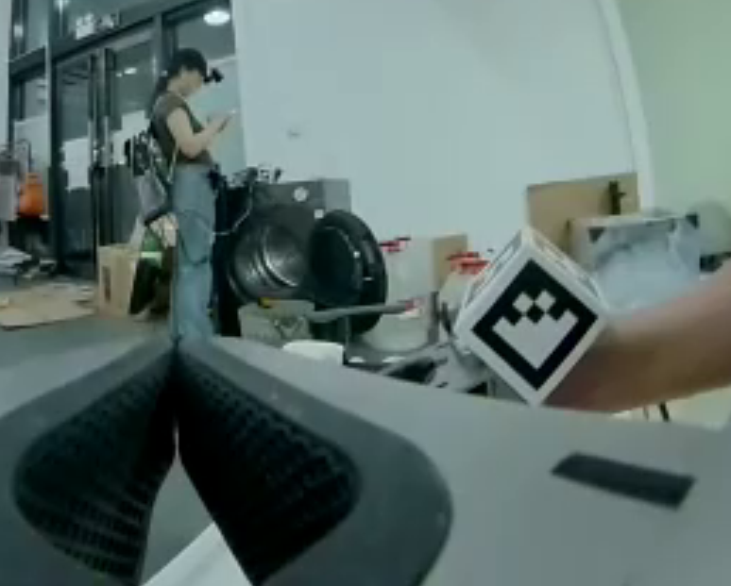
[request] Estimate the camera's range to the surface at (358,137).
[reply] 261.2 centimetres
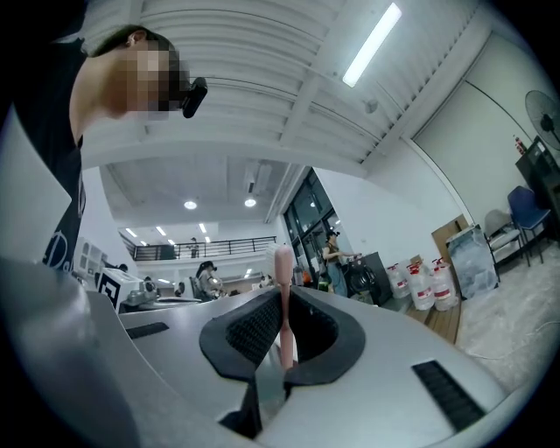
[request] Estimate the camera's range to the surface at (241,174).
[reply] 515.1 centimetres
